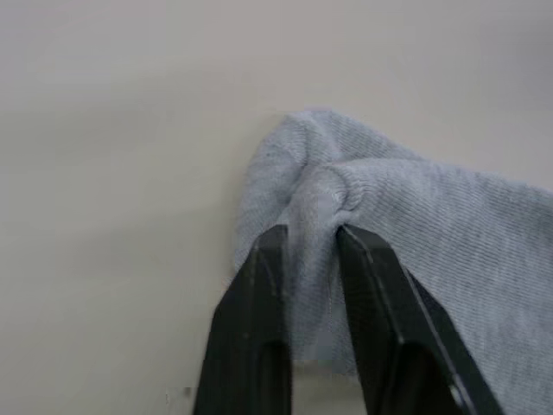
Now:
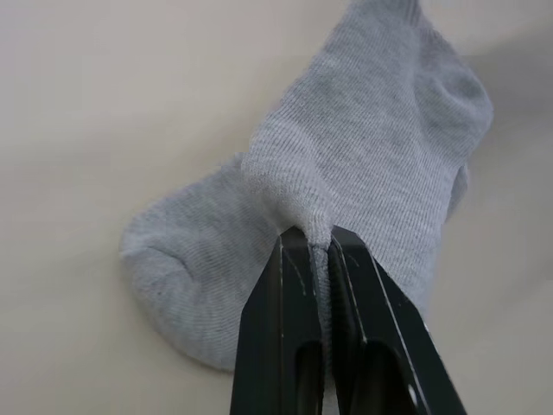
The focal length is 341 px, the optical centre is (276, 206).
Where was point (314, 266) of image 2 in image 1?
on the gripper
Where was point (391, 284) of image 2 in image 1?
on the gripper
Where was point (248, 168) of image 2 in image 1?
moved
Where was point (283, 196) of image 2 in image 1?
moved
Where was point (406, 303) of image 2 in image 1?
on the gripper
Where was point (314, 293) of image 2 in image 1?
on the gripper
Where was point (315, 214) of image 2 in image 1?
moved
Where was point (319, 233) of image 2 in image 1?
moved
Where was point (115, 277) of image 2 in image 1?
hidden
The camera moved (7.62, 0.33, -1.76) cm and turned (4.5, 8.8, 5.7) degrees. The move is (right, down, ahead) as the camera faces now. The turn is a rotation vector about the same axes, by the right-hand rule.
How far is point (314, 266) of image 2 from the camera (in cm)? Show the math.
Same point in image 1: it moves with the camera, so can't triangulate
Depth: about 7.5 cm
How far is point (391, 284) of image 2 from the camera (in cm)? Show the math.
Same point in image 1: it moves with the camera, so can't triangulate
Depth: about 6.7 cm
